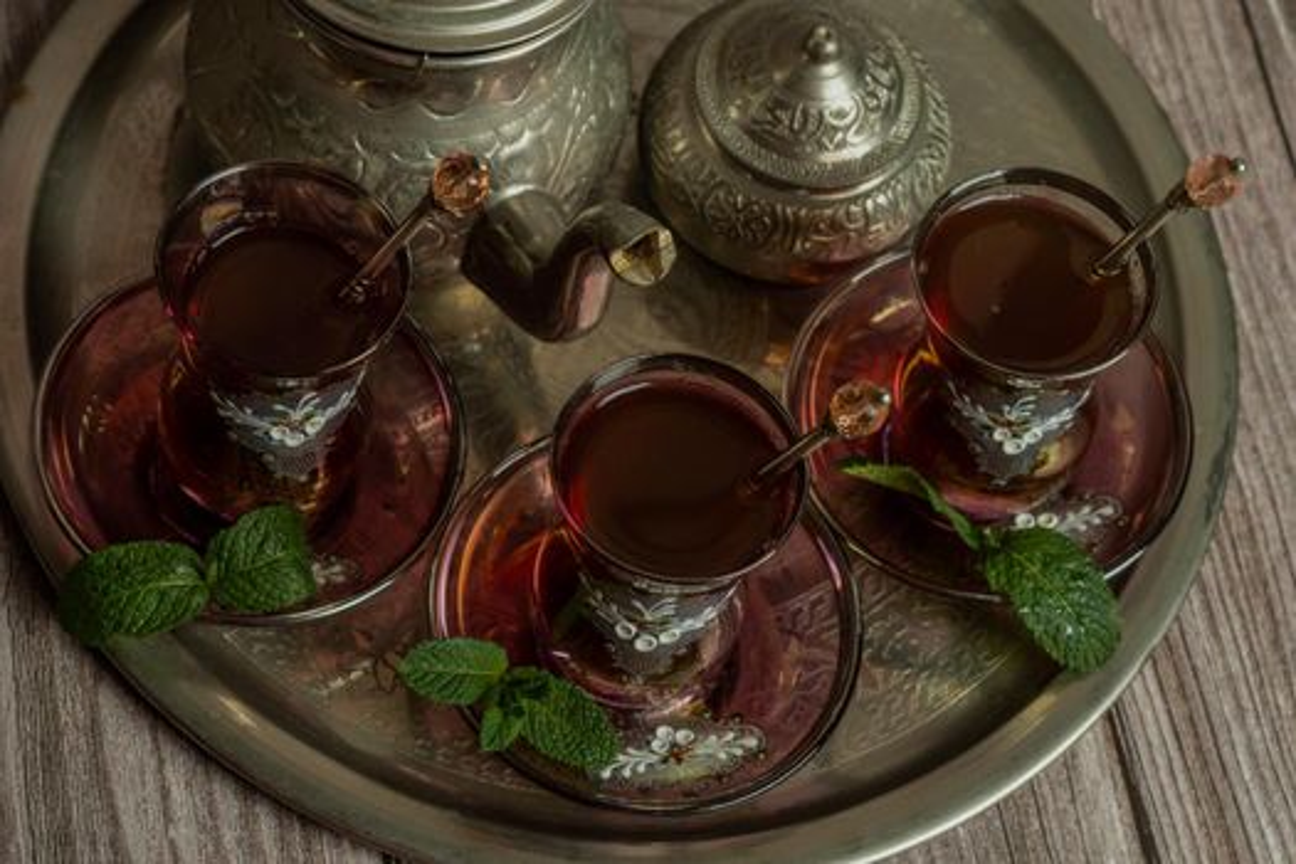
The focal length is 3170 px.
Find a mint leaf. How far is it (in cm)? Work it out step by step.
Position in the image: (132, 591)
Endpoints: (60, 608), (201, 573)
Size in pixels = √((201 − 60)² + (608 − 573)²) = 145 px
True size ≈ 3.7 cm
Depth = focal length × true size / size in pixels = 3170 × 3.7 / 145 = 80.9 cm
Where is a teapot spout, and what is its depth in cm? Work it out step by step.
Position in the image: (561, 260)
Endpoints: (462, 265), (672, 255)
Size in pixels = √((672 − 462)² + (265 − 255)²) = 210 px
True size ≈ 5.5 cm
Depth = focal length × true size / size in pixels = 3170 × 5.5 / 210 = 83.0 cm
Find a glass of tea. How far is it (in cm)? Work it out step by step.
Position in the image: (270, 336)
Endpoints: (250, 507), (292, 164)
Size in pixels = √((292 − 250)² + (507 − 164)²) = 346 px
True size ≈ 8.8 cm
Depth = focal length × true size / size in pixels = 3170 × 8.8 / 346 = 80.6 cm
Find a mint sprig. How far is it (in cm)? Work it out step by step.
Position in the image: (1025, 573)
Endpoints: (845, 460), (1117, 643)
Size in pixels = √((1117 − 845)² + (643 − 460)²) = 328 px
True size ≈ 8.7 cm
Depth = focal length × true size / size in pixels = 3170 × 8.7 / 328 = 84.1 cm
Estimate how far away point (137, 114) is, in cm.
90.5
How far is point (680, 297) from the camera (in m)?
0.91
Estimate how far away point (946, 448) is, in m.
0.87
